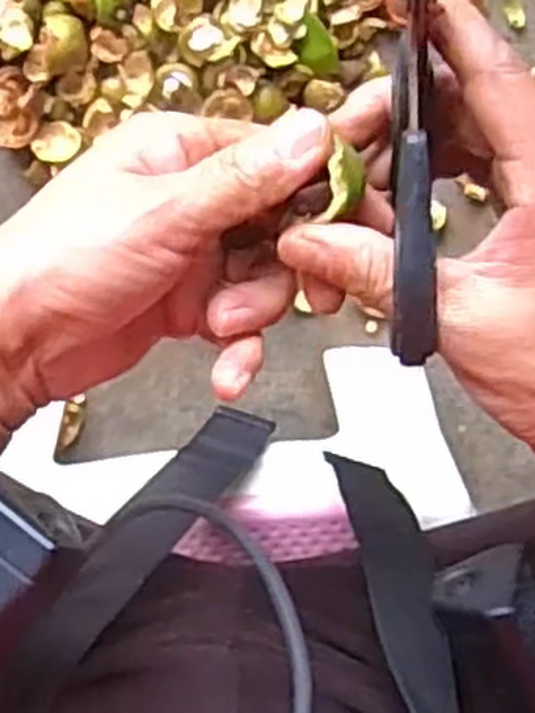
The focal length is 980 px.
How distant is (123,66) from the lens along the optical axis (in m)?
0.59

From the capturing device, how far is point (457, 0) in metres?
0.27

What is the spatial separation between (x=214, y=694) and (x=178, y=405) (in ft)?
1.18

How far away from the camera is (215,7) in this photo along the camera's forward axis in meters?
0.57

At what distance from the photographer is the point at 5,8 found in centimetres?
57.2

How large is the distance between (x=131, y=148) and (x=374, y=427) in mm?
300

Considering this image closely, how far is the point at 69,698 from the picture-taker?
0.32 m

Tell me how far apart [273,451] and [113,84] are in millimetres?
251

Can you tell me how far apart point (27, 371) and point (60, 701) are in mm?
108

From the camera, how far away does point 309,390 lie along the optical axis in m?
0.68

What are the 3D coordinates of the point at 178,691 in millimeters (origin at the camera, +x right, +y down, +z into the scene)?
(-29, 104, 324)

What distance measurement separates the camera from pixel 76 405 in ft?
2.16

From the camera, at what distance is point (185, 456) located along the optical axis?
18.74 inches

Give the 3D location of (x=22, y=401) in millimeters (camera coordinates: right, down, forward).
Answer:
(-72, 13, 291)

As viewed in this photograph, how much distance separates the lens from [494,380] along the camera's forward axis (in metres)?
0.28

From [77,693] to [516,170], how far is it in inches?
8.18

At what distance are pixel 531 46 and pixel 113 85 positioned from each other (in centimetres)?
26.8

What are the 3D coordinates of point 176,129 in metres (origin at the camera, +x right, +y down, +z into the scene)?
(-0.028, -0.069, 0.293)
